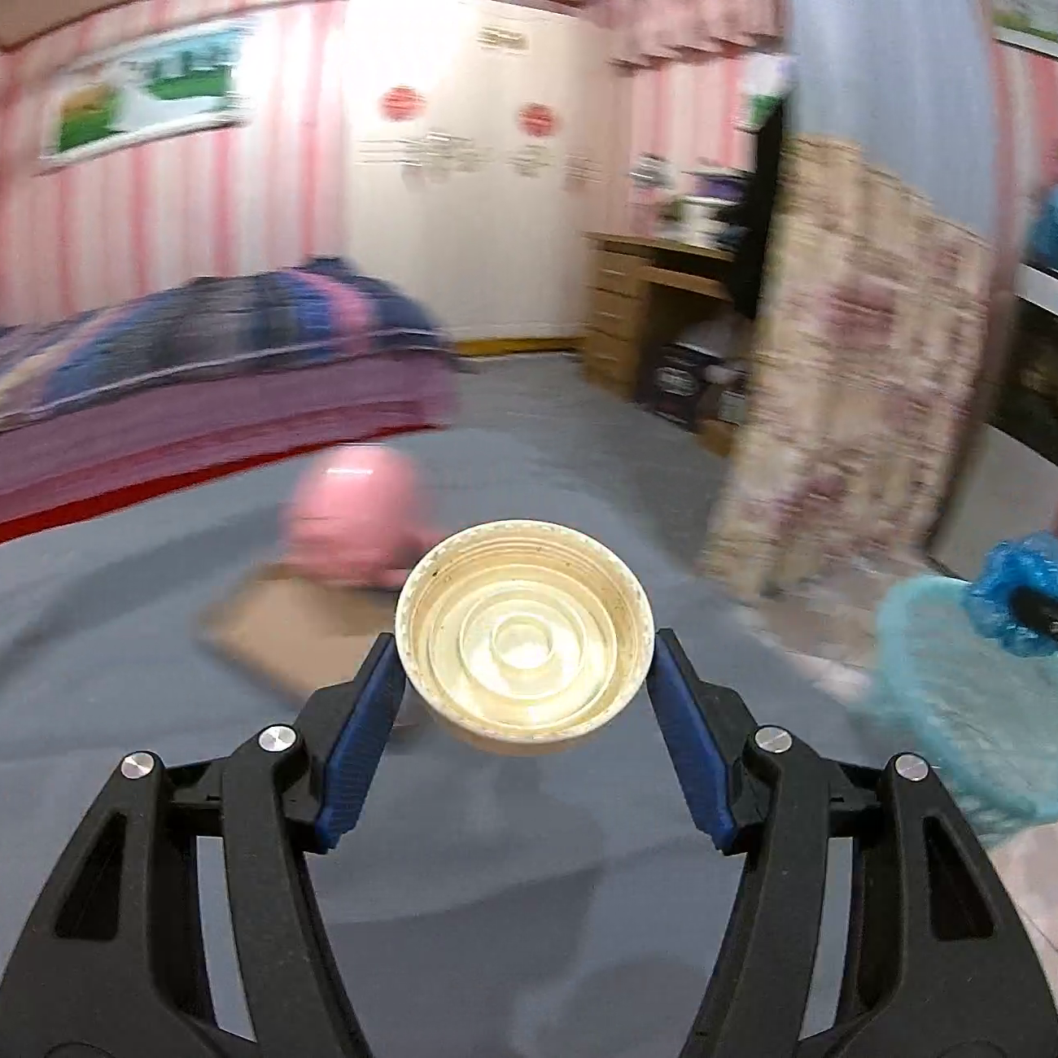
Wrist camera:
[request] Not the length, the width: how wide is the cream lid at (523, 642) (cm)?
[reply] Somewhere near 5.8 cm.
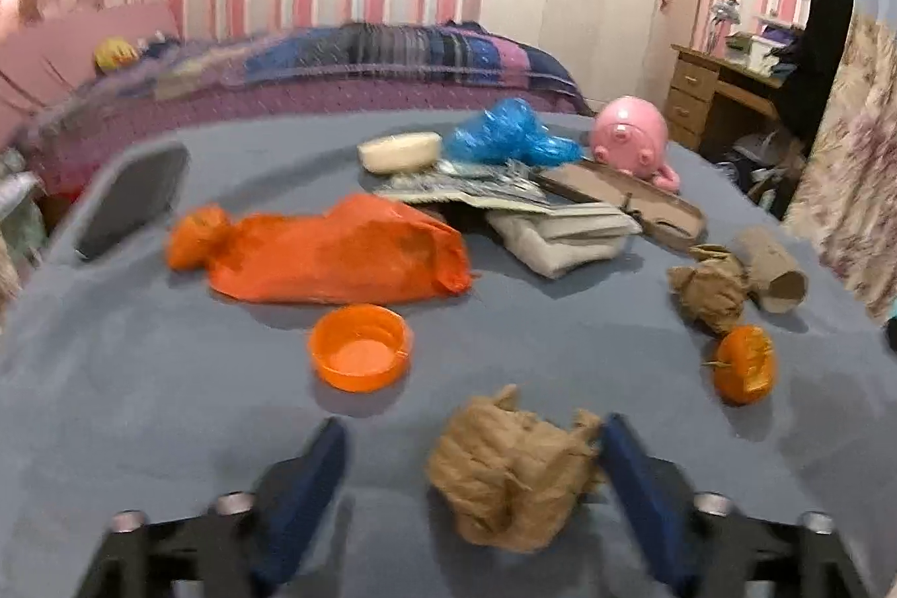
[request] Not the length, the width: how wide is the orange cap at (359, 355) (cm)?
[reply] Somewhere near 4.2 cm.
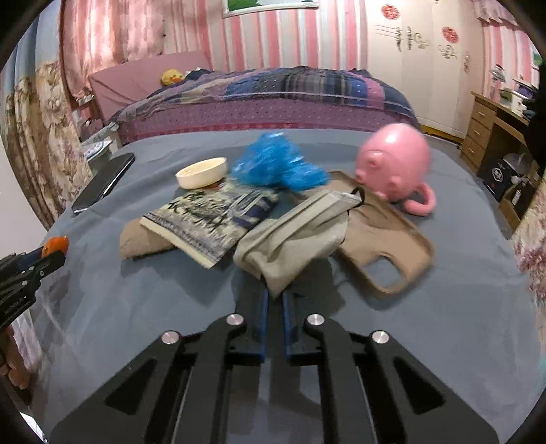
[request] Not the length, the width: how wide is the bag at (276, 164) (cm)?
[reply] Somewhere near 5.1 cm.
